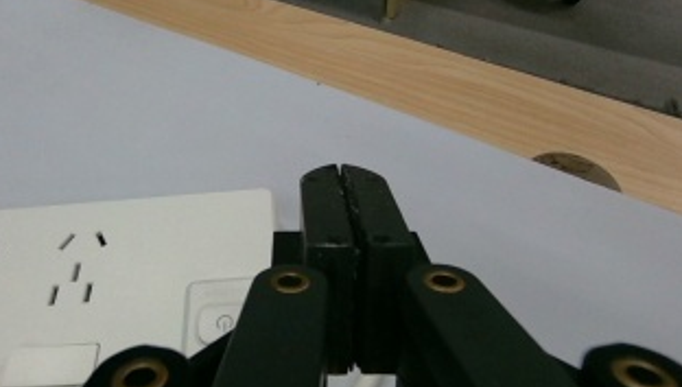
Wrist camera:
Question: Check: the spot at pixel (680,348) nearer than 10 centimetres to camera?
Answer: No.

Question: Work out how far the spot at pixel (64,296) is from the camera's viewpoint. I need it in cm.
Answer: 16.6

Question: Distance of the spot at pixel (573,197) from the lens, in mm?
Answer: 233

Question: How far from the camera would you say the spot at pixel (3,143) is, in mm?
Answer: 245

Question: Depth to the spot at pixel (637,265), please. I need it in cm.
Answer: 21.1

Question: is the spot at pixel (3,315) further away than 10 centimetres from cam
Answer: Yes.

